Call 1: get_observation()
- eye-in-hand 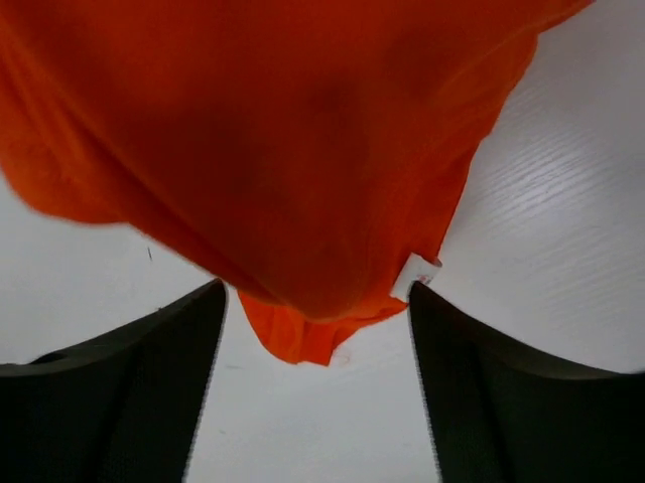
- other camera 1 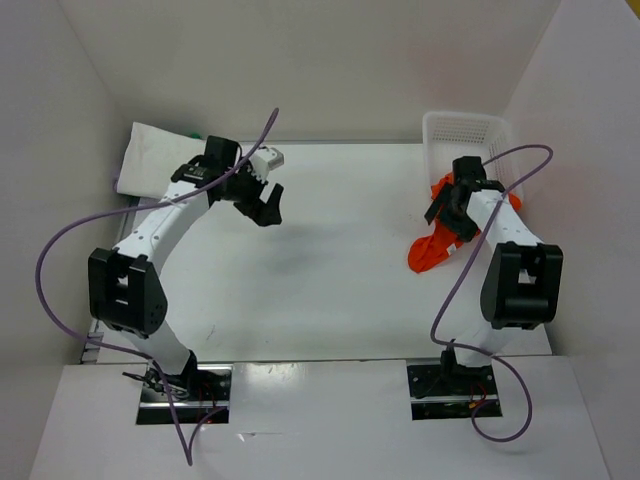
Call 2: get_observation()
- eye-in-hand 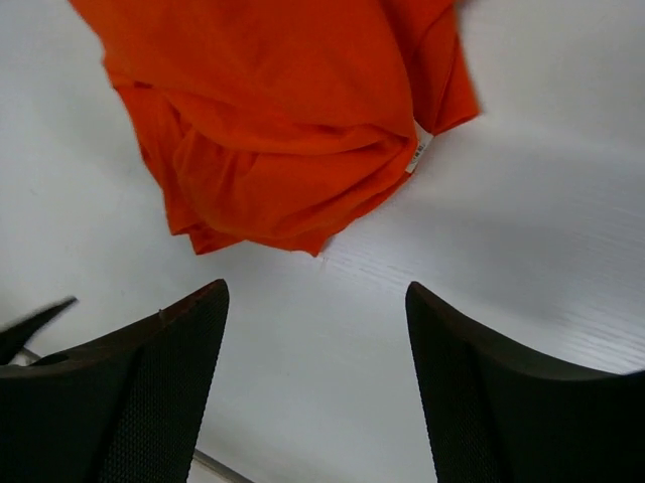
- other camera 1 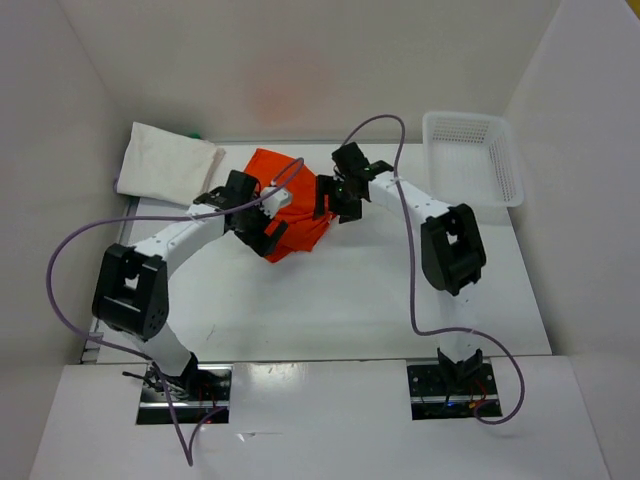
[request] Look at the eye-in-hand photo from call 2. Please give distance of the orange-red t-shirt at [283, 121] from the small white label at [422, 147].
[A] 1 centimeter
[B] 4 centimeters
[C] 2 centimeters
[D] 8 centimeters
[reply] [D]
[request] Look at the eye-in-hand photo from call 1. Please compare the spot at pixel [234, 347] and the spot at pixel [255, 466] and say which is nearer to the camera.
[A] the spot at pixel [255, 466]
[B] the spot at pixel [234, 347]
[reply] [B]
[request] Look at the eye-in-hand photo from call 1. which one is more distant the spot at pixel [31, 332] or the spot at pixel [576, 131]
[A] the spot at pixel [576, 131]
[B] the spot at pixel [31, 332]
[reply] [B]
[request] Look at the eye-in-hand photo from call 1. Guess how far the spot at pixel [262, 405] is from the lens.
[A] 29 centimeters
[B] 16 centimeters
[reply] [A]
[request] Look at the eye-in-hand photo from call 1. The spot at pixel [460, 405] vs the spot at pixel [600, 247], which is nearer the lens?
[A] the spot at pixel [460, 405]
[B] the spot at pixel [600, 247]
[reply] [A]
